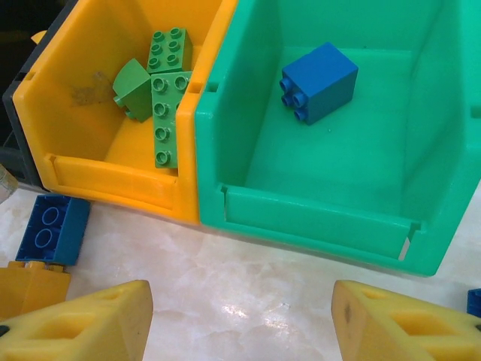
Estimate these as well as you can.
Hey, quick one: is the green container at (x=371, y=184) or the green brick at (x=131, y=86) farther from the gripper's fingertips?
the green brick
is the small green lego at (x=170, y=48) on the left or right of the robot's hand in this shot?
left
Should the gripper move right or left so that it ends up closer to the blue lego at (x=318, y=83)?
right
